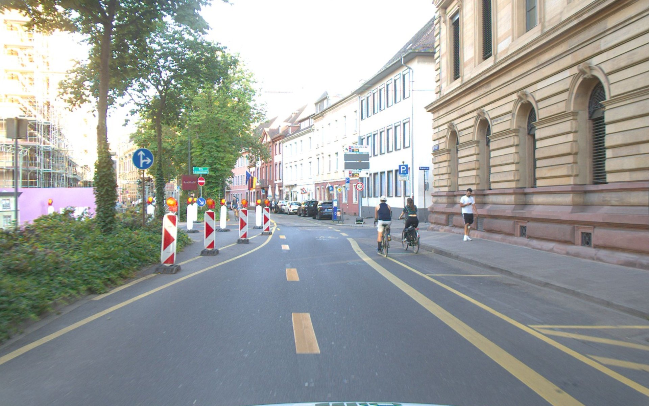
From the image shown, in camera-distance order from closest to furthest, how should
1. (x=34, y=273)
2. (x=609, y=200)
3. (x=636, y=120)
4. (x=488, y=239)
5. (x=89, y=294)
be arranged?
1. (x=34, y=273)
2. (x=89, y=294)
3. (x=636, y=120)
4. (x=609, y=200)
5. (x=488, y=239)

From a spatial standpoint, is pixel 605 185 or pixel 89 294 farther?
pixel 605 185

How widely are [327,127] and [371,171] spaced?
15834 mm

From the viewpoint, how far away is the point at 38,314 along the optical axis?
6599mm

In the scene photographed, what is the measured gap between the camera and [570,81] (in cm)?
1423

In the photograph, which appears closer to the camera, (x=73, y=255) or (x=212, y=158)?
(x=73, y=255)

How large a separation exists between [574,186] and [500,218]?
4.57 m

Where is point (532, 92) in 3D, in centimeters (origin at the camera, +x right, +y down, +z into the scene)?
(608, -306, 1642)

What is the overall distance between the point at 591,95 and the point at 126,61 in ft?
39.9

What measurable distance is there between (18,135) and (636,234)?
43.5 ft

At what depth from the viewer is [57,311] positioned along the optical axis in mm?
7141

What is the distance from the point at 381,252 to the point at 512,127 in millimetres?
5946

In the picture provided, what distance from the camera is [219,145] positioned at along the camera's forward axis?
4018cm

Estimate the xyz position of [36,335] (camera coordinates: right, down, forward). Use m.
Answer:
(-3.22, 1.42, 6.00)

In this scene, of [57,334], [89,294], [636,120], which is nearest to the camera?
[57,334]

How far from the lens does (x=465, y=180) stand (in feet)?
72.5

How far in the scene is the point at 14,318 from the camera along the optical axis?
20.3ft

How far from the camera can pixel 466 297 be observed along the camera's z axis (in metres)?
8.92

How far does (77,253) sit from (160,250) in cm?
454

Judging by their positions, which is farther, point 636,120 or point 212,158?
point 212,158

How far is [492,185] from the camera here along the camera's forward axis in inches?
767

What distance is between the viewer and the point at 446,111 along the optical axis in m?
24.5

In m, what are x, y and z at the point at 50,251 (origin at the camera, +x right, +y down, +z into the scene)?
(-4.44, 0.78, 8.67)
